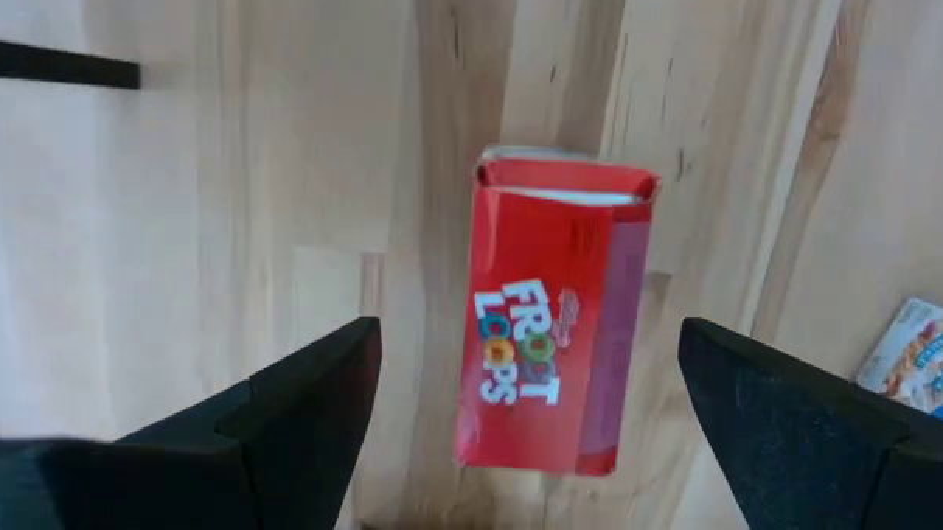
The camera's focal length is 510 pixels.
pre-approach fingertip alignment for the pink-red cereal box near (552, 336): right 3 millimetres and up 4 millimetres
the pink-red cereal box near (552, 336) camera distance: 105 millimetres
